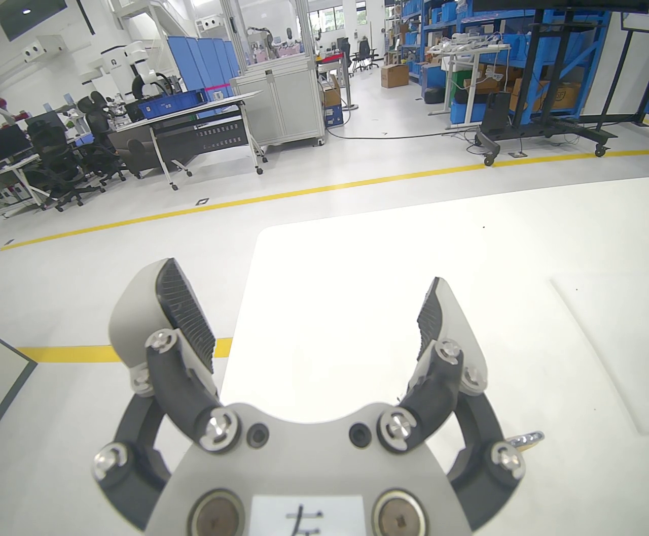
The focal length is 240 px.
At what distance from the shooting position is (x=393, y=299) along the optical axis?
13.35 inches

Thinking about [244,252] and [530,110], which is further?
[530,110]

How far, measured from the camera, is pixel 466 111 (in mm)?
2521

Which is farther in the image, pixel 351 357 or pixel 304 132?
pixel 304 132

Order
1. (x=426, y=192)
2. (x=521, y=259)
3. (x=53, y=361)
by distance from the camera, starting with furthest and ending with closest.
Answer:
(x=426, y=192) > (x=53, y=361) > (x=521, y=259)

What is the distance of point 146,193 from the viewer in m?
2.946

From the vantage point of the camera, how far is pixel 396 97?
4224 millimetres

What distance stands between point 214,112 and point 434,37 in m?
4.134

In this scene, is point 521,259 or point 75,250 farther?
point 75,250

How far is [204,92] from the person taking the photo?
2470mm

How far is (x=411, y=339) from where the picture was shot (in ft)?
0.970

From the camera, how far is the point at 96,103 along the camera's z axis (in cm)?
305.4

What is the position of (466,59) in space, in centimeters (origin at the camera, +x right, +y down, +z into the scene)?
(167.6, -233.0, 251.7)

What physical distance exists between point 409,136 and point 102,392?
11.359 feet

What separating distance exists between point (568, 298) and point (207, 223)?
2.291m

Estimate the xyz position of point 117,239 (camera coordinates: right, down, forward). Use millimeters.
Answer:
(-1867, -268, 2205)

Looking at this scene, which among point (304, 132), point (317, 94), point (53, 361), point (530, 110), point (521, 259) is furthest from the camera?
point (304, 132)

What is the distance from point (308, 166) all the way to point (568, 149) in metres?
2.473

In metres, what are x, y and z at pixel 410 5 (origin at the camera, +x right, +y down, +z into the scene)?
(1.855, -5.131, 4.314)

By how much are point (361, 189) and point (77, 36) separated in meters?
7.468

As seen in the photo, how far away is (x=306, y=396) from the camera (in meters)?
0.272

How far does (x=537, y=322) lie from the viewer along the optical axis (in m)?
0.280

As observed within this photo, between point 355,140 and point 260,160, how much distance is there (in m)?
1.221
